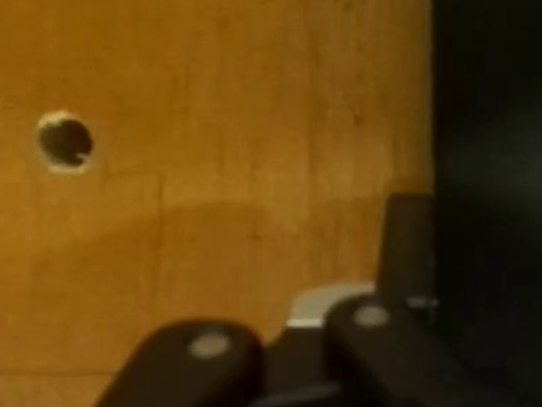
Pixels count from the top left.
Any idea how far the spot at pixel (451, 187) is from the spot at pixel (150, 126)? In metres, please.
0.057 meters.
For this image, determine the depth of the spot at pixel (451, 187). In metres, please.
0.146 meters.
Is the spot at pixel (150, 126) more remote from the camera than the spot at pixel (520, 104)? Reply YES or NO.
YES.
